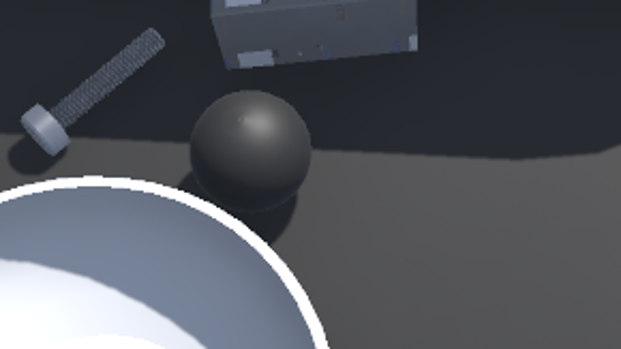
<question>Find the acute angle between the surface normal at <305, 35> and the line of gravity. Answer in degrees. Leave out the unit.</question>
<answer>90</answer>
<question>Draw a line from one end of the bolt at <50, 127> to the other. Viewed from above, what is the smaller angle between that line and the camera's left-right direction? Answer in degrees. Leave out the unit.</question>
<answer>45</answer>
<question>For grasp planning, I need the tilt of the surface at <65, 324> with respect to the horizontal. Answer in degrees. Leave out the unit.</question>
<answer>24</answer>
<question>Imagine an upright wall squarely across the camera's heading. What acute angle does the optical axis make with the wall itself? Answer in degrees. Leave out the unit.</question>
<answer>29</answer>
